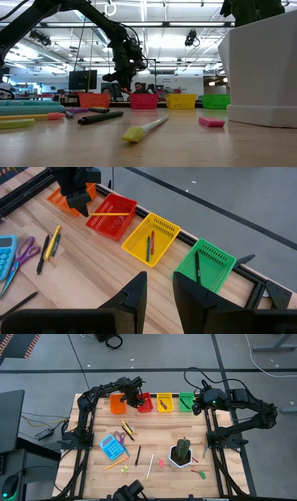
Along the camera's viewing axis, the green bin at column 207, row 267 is 44.9 centimetres out.
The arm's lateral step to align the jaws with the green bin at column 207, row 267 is 16.8 centimetres right.
